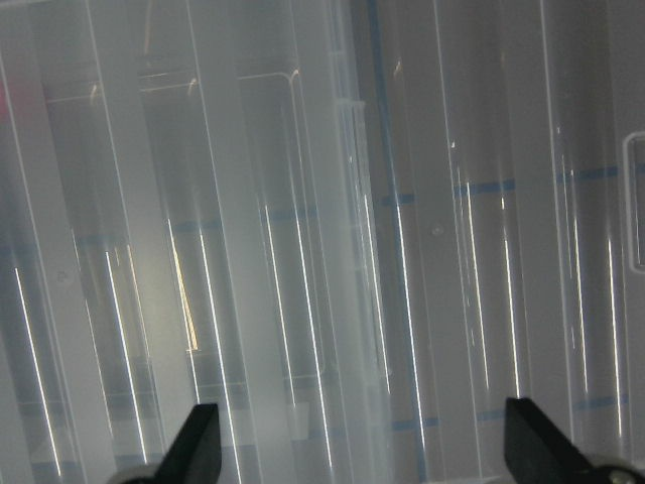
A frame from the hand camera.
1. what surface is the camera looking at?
Ridged, translucent plastic
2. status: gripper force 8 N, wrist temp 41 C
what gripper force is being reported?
The reported gripper force is 8 N.
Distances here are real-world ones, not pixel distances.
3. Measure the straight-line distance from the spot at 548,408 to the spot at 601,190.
approx. 233 millimetres
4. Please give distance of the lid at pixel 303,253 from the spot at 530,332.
approx. 257 millimetres
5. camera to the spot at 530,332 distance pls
approx. 485 millimetres
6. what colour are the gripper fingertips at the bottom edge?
Black
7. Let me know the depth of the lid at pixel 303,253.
approx. 409 millimetres
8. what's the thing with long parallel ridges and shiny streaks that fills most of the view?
It looks like translucent plastic storage bins or their lids.
